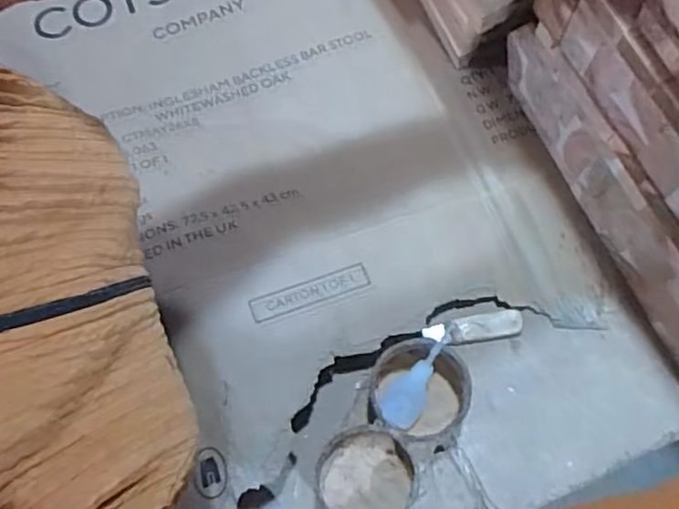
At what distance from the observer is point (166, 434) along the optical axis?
12.34 inches

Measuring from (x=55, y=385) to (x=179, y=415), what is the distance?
10.3 centimetres

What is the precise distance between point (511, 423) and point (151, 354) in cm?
34.4

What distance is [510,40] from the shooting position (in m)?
0.609

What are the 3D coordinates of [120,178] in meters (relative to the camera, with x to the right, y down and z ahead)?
(-0.117, -0.041, 0.338)

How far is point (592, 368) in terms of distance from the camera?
22.52 inches

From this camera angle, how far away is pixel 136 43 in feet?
2.196

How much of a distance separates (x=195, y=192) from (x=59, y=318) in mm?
351

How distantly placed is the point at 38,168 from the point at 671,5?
0.396 meters

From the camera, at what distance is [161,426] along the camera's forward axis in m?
0.311

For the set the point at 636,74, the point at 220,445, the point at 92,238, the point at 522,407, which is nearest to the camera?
the point at 92,238

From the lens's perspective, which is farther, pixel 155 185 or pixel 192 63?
pixel 192 63

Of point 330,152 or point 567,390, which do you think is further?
point 330,152

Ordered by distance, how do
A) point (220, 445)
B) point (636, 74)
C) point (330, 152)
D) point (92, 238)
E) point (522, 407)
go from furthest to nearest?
point (330, 152) → point (522, 407) → point (220, 445) → point (636, 74) → point (92, 238)

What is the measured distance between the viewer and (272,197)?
23.74 inches

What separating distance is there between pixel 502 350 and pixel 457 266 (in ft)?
0.283

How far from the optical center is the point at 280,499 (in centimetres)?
54.1

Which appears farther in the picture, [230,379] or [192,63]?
[192,63]

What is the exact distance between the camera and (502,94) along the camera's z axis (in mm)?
658

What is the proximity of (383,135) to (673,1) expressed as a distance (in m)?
0.286

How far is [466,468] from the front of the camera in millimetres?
542

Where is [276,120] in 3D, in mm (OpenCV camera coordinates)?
(-64, -137, 647)

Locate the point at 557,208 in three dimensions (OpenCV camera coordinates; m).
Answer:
(0.211, -0.045, 0.614)
